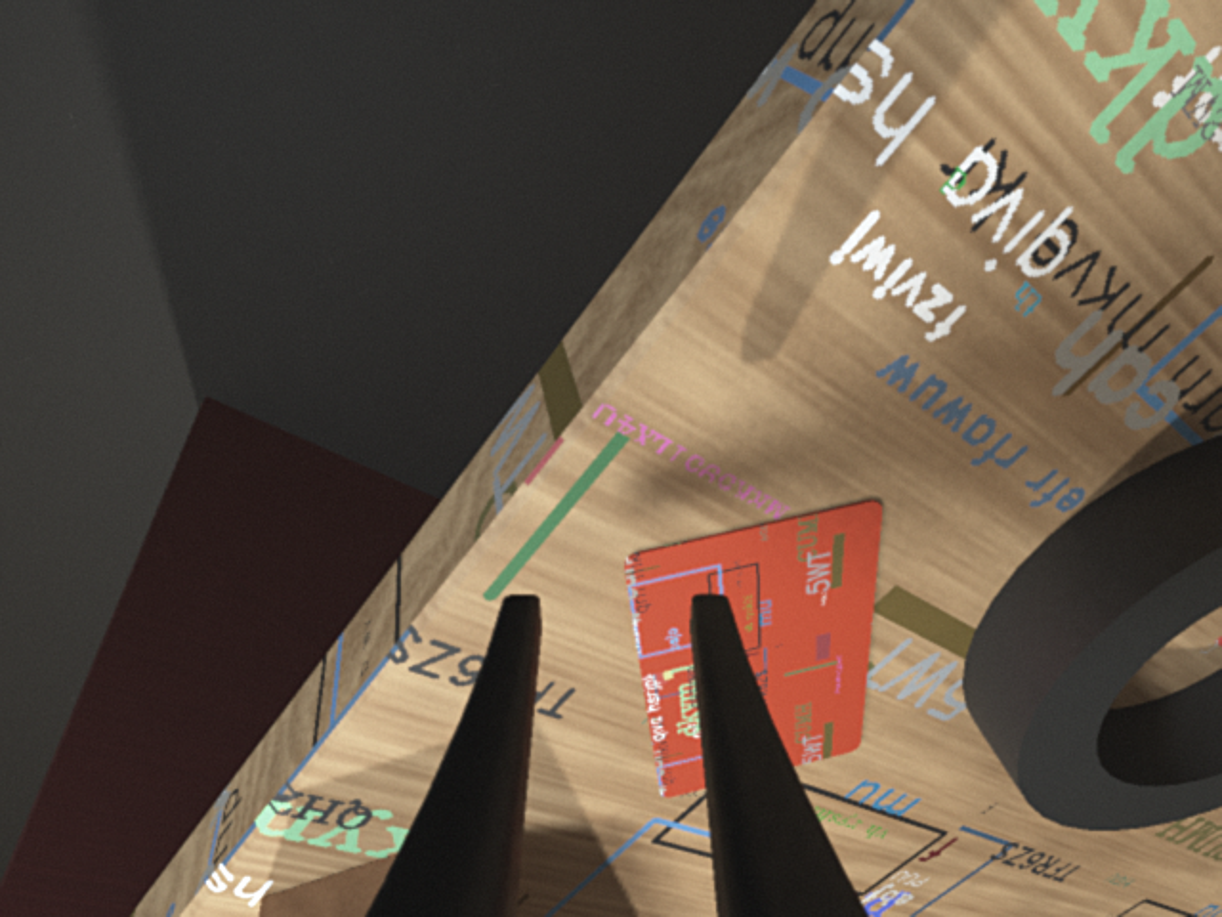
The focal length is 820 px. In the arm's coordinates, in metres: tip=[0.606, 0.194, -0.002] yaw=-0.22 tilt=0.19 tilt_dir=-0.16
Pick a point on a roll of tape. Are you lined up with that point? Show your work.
Roll of tape: at (1096, 640)
Where the gripper would land: (587, 506)
Error right in the picture ≈ 0.100 m
Error up in the picture ≈ -0.032 m
Picture right, in the arm's axes = (cos(yaw), sin(yaw)) = (cos(-0.22), sin(-0.22)) = (0.976, -0.218)
Picture up, in the arm's axes = (-sin(yaw), cos(yaw)) = (0.218, 0.976)
Move = error right × picture right + error up × picture up = 0.100 × (0.976, -0.218) + (-0.032) × (0.218, 0.976) = (0.091, -0.053) m
Target = tip + move = (0.606, 0.194) + (0.091, -0.053) = (0.697, 0.141) m
Distance to move = √(0.091² + (-0.053)²) = 0.105 m
Lined up (within 0.02 m)? 0.105 ≥ 0.02, so no
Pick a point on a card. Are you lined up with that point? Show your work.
Card: at (783, 623)
Where the gripper would land: (587, 506)
Error right in the picture ≈ 0.043 m
Error up in the picture ≈ -0.040 m
Picture right, in the arm's axes = (cos(yaw), sin(yaw)) = (cos(-0.22), sin(-0.22)) = (0.976, -0.218)
Picture up, in the arm's axes = (-sin(yaw), cos(yaw)) = (0.218, 0.976)
Move = error right × picture right + error up × picture up = 0.043 × (0.976, -0.218) + (-0.040) × (0.218, 0.976) = (0.033, -0.048) m
Target = tip + move = (0.606, 0.194) + (0.033, -0.048) = (0.639, 0.146) m
Distance to move = √(0.033² + (-0.048)²) = 0.058 m
Lined up (within 0.02 m)? 0.058 ≥ 0.02, so no
